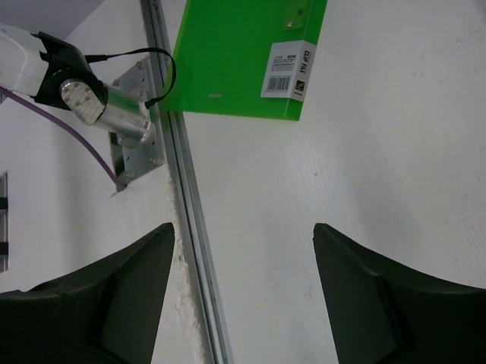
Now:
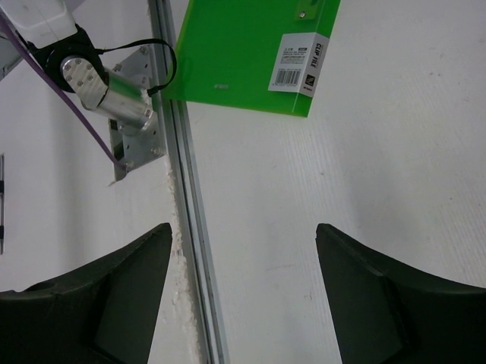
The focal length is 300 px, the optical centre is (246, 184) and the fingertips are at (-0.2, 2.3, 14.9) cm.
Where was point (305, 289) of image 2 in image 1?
[305, 288]
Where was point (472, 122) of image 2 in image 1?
[455, 118]
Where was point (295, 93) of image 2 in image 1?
[286, 98]
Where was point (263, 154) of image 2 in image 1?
[258, 158]
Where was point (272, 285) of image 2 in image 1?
[272, 285]
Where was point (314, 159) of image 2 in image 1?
[307, 161]
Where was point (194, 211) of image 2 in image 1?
[193, 217]
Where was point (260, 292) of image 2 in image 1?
[261, 293]
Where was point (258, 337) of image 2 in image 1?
[261, 338]
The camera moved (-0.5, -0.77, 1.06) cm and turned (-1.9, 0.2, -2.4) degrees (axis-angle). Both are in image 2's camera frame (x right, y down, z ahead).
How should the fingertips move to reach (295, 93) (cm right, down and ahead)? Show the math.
Same point in image 1: (286, 98)
Lens distortion: small
With the camera's turn undone = (286, 98) rotated by (1.9, -0.2, 2.4) degrees = (289, 89)
Disparity in x = 289 - 295 = -6 px, too small to triangulate
Depth ~ 34.0 cm
Right of the camera = (x - centre x) * depth / focal length = (295 - 246) * 34.0 / 300 = 5.6 cm
Down from the camera = (y - centre y) * depth / focal length = (93 - 184) * 34.0 / 300 = -10.3 cm
From the fingertips = (right, down, depth) - fingertips = (5.6, -10.3, 34.0) - (-0.2, 2.3, 14.9) = (5.8, -12.6, 19.1) cm
Between the fingers? no
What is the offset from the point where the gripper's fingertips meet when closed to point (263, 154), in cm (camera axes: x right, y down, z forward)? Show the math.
Same point in image 1: (258, 158)
Lens distortion: small
With the camera's turn undone = (258, 158) rotated by (1.9, -0.2, 2.4) degrees = (258, 148)
Disparity in y = 148 - 154 = -6 px, too small to triangulate
Depth ~ 35.9 cm
Right of the camera = (x - centre x) * depth / focal length = (263 - 246) * 35.9 / 300 = 2.0 cm
Down from the camera = (y - centre y) * depth / focal length = (154 - 184) * 35.9 / 300 = -3.6 cm
From the fingertips = (right, down, depth) - fingertips = (2.0, -3.6, 35.9) - (-0.2, 2.3, 14.9) = (2.2, -5.9, 21.0) cm
Between the fingers? no
